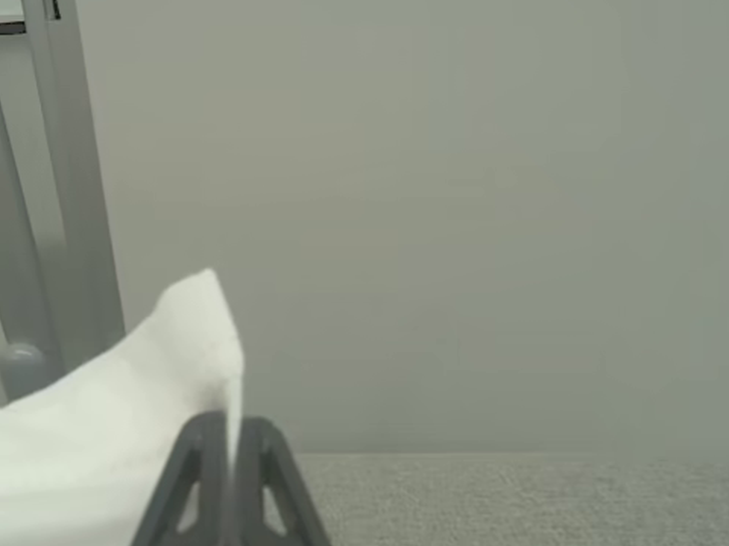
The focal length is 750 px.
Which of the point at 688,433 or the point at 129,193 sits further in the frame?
the point at 688,433

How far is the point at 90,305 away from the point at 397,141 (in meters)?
0.236

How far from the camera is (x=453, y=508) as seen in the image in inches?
10.72

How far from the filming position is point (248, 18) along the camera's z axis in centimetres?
44.2

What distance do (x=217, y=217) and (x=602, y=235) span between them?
25.1cm

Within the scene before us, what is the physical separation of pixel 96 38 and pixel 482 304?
0.308 m

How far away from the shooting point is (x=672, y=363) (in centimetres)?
59.9

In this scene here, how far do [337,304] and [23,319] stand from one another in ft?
0.752

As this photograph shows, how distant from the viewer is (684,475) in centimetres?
30.6

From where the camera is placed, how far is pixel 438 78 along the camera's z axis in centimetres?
47.5

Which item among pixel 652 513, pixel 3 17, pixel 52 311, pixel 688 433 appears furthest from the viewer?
pixel 688 433

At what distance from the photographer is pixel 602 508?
280mm

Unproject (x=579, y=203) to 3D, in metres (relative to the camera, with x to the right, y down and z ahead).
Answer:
(0.132, -0.042, 0.527)

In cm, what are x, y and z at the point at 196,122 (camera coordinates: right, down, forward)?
(-10.3, -9.3, 46.5)

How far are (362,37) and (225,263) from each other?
165 mm

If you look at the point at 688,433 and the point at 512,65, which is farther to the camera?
the point at 688,433

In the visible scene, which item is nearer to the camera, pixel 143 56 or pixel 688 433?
pixel 143 56

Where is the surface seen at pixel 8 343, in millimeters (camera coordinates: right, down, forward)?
(-265, 50, 523)

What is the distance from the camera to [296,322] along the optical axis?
21.37 inches

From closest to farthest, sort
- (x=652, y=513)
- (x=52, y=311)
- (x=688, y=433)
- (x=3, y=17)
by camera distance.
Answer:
(x=652, y=513) → (x=3, y=17) → (x=52, y=311) → (x=688, y=433)

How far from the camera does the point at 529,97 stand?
489 millimetres

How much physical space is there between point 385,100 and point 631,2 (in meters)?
0.140

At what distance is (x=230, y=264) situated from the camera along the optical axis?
51.5cm
